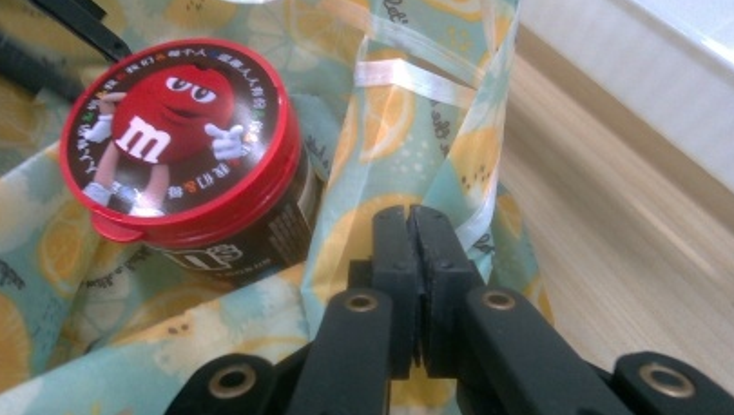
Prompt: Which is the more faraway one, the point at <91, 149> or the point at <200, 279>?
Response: I think the point at <200, 279>.

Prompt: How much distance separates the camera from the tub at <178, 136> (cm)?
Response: 10.5 cm.

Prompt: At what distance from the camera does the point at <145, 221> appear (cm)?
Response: About 9.8 cm.

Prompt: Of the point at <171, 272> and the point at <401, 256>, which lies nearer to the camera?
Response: It's the point at <401, 256>.

